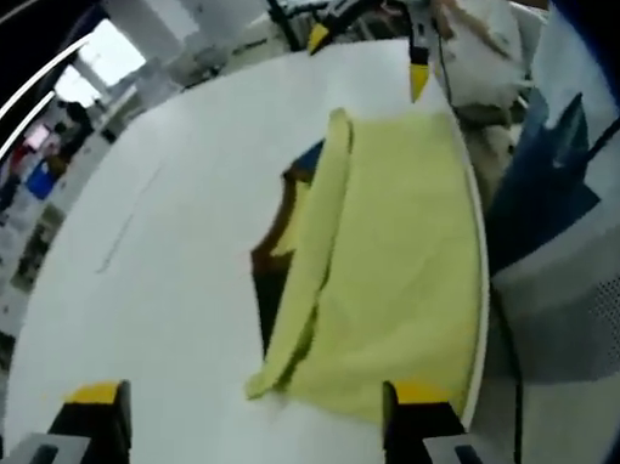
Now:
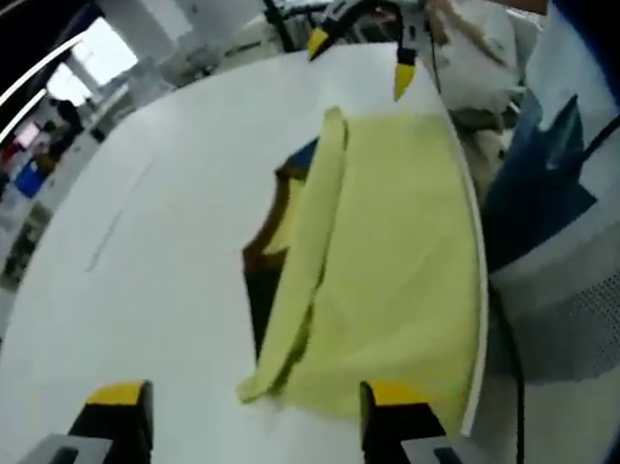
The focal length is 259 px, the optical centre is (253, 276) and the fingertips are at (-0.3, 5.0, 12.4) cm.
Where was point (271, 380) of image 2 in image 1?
[277, 377]
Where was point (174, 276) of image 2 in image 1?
[185, 277]
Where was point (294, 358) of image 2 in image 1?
[299, 357]
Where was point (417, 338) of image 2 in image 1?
[417, 338]
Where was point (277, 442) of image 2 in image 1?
[283, 439]
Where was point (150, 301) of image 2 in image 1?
[160, 302]
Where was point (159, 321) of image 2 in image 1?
[170, 321]
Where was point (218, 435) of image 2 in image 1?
[225, 430]
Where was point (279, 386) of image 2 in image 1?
[283, 384]
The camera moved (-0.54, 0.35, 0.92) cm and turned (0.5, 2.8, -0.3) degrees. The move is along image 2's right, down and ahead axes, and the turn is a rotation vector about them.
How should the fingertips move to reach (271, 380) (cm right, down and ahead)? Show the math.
Same point in image 1: (277, 377)
Lens distortion: small
Without the rotation = (277, 377) rotated by (-0.5, -2.8, 0.3) degrees = (264, 379)
Parallax in x = 264 − 271 = -7 px, too small to triangulate
Depth by eye ≈ 19.6 cm
Right of the camera ≈ 1.5 cm
Down from the camera ≈ 8.5 cm
From the fingertips = (right, down, depth) − fingertips = (1.5, 8.5, 19.6) − (-0.3, 5.0, 12.4) = (1.8, 3.5, 7.2) cm
Between the fingers? no
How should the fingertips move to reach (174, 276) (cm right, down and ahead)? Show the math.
Same point in image 1: (185, 277)
Lens distortion: small
Without the rotation = (185, 277) rotated by (-0.5, -2.8, 0.3) degrees = (171, 279)
Parallax in x = 171 − 174 = -3 px, too small to triangulate
Depth by eye ≈ 30.5 cm
Right of the camera ≈ -9.6 cm
Down from the camera ≈ 0.0 cm
From the fingertips = (right, down, depth) − fingertips = (-9.6, 0.0, 30.5) − (-0.3, 5.0, 12.4) = (-9.3, -5.0, 18.1) cm
Between the fingers? no
